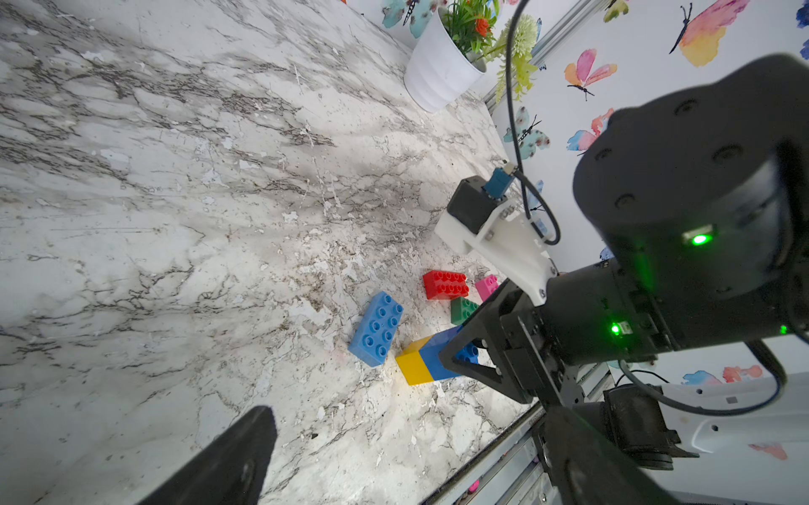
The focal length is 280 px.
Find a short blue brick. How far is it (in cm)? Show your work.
Pixel: (375, 333)
Endpoints: (363, 360), (393, 298)
Span in the image = √((393 − 363)² + (360 − 298)²) = 69 px
Real span ≈ 6.5 cm
Depth = focal length × real span / span in the image = 280 × 6.5 / 69 = 26.4 cm
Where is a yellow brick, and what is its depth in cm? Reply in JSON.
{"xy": [411, 363], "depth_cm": 28.3}
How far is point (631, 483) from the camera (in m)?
0.062
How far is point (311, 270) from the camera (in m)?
0.277
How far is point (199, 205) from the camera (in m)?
0.235
